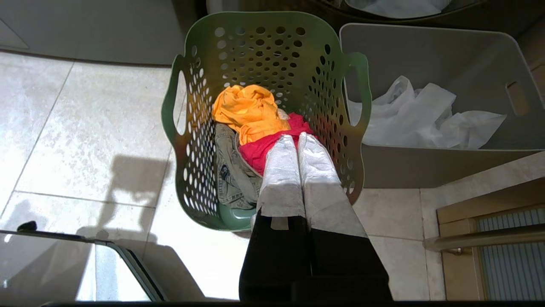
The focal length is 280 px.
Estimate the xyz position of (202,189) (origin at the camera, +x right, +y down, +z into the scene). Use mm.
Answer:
(-136, 69, 533)

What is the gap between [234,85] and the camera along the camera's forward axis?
26.14 inches

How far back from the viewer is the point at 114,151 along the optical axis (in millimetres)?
721

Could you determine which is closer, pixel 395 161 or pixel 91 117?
pixel 395 161

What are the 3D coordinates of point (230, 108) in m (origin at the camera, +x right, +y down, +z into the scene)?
(-0.101, -0.108, 0.651)

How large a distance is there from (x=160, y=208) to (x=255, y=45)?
1.460ft

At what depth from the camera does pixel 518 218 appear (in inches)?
19.13

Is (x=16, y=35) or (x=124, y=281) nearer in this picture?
(x=124, y=281)

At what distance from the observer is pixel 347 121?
0.452 meters

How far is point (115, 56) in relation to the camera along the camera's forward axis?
2.582ft

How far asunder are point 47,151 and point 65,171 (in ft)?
0.260

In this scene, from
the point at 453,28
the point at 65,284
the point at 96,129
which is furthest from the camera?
the point at 96,129

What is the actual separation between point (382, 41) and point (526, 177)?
0.578m

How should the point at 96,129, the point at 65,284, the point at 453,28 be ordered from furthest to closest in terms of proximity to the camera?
1. the point at 96,129
2. the point at 453,28
3. the point at 65,284

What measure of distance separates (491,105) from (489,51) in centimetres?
11.4

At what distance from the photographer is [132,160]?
2.346ft

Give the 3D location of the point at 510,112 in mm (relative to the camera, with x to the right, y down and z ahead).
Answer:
(462, -81, 526)

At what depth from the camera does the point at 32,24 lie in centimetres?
68.4

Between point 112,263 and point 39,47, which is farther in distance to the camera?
point 39,47

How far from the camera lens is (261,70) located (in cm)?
64.1

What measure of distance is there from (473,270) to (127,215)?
0.773m

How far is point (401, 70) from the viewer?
64.7 centimetres

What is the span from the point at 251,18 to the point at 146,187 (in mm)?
474
